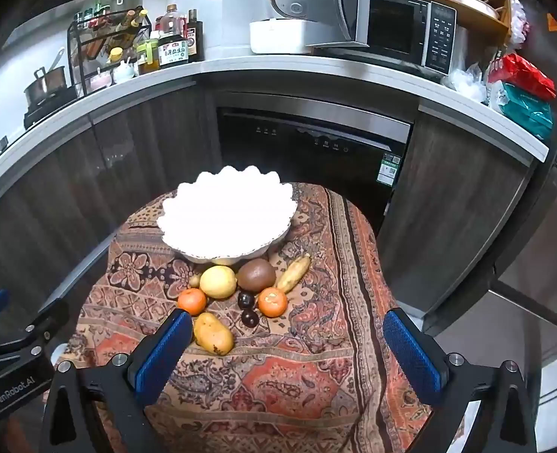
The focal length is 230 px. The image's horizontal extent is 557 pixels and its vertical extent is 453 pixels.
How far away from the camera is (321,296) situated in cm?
37.1

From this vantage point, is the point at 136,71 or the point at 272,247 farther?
the point at 136,71

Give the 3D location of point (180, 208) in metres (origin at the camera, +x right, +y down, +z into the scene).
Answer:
(-0.221, -0.042, 0.490)

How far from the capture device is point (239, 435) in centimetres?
20.4

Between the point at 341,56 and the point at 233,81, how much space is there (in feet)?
1.20

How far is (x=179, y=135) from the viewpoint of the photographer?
26.03 inches

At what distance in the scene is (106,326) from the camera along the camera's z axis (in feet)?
1.01

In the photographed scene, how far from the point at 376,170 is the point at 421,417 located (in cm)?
54.5

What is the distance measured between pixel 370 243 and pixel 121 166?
0.67 meters

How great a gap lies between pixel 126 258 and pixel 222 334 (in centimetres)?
30.4

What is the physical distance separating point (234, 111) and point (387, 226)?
1.925 ft

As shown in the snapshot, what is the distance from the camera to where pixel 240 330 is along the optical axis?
32.9 centimetres

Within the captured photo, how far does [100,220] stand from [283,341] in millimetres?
579

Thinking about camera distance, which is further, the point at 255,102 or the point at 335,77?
the point at 255,102

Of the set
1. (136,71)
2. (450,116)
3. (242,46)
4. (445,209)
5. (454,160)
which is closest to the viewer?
(450,116)

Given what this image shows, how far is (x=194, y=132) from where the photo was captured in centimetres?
71.1

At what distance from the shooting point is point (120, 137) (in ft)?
1.57

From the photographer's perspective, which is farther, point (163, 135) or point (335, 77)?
point (163, 135)

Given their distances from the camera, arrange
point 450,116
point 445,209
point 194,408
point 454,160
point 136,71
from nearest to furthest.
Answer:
point 194,408 → point 450,116 → point 454,160 → point 445,209 → point 136,71

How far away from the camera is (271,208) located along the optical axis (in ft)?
1.69

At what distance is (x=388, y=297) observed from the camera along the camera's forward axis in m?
0.37

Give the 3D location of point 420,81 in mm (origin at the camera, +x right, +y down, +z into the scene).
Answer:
(279, -298, 331)

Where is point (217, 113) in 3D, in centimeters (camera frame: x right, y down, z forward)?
(-20.9, -38.5, 70.3)
